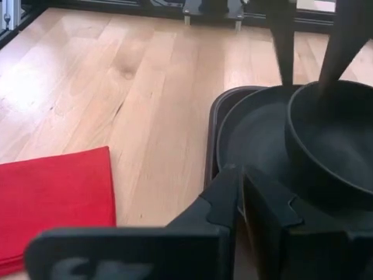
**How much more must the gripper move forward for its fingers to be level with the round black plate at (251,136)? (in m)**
approx. 0.203 m

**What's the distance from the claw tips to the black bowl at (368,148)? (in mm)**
approx. 251 mm

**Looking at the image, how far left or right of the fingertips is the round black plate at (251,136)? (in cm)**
right: 3.3 cm

